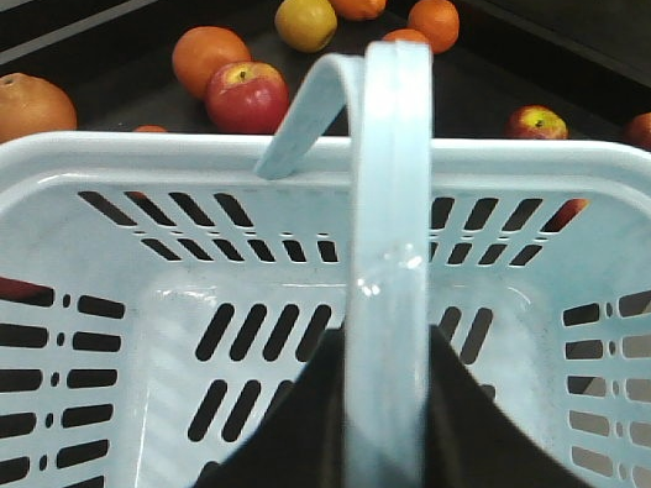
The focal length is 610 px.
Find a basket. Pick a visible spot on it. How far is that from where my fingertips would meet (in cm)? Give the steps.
Where the fingertips would meet: at (383, 368), depth ≈ 12.0 cm
Basket: at (190, 277), depth ≈ 33.6 cm
Ahead = object depth - fingertip depth = 33.6 - 12.0 = 21.6 cm
Right of the fingertips ≈ -10.6 cm
Down from the fingertips ≈ 0.3 cm
Total distance = sqrt(ahead^2 + right^2 + down^2) = sqrt(21.6^2 + (-10.6)^2 + 0.3^2) = 24.1 cm
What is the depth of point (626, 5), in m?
0.985
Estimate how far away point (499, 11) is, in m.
0.832
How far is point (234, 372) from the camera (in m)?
0.326
